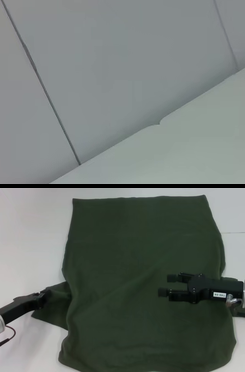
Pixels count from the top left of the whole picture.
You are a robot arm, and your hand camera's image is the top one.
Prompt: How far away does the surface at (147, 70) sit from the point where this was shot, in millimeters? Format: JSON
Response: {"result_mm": 943}

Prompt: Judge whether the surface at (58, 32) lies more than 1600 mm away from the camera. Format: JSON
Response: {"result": false}

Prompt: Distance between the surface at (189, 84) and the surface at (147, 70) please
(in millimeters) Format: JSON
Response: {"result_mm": 100}

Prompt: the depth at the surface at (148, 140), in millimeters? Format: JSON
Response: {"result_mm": 849}

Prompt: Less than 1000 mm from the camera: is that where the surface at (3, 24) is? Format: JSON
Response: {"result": true}

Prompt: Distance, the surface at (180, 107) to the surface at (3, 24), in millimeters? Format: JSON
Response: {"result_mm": 369}

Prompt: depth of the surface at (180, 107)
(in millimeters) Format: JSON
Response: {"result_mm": 979}

